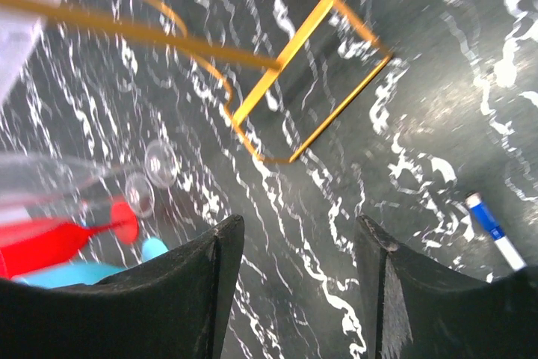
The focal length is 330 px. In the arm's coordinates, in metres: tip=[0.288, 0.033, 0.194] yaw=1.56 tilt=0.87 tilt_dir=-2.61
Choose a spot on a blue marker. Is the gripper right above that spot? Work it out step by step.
Blue marker: pixel (477, 207)
Going straight down, the gripper lands at: (404, 175)
Gap right in the image: about 0.064 m
Gap up in the image: about -0.020 m
Image right, in the arm's axes = (cos(yaw), sin(yaw)) = (cos(1.56), sin(1.56)) = (0.011, 1.000)
Image up, in the arm's axes = (-sin(yaw), cos(yaw)) = (-1.000, 0.011)
Move = gap right * image right + gap up * image up = 0.064 * (0.011, 1.000) + (-0.020) * (-1.000, 0.011) = (0.021, 0.064) m
New position = tip + move = (0.288, 0.033) + (0.021, 0.064) = (0.309, 0.097) m
Length of the move = sqrt(0.021^2 + 0.064^2) = 0.067 m
Lined up (within 0.02 m)? 0.067 >= 0.02, so no
